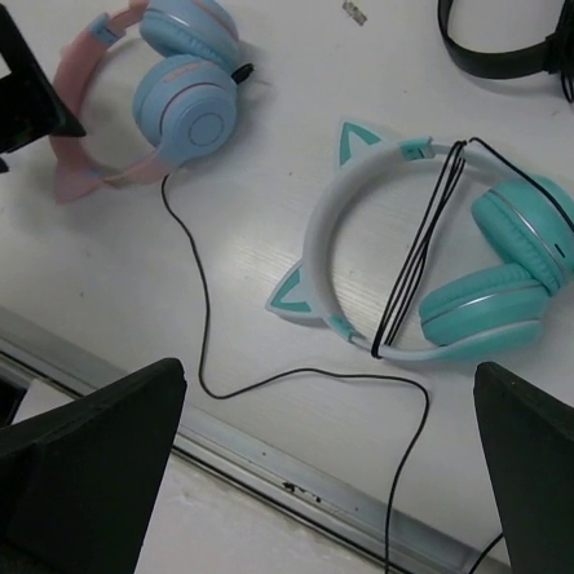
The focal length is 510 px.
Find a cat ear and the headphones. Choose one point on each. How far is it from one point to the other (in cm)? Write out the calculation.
Cat ear: at (287, 303), depth: about 41.1 cm
Headphones: at (184, 109), depth: about 40.4 cm
Difference in the image plane: about 17.6 cm
Depth difference = 41.1 - 40.4 = 0.7 cm
Total distance = sqrt(difference in the image plane^2 + depth difference^2) = sqrt(17.6^2 + 0.7^2) = 17.6 cm
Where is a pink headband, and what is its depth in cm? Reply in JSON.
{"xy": [80, 175], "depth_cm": 49.4}
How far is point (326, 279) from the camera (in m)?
0.418
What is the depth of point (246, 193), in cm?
45.8
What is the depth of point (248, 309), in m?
0.441
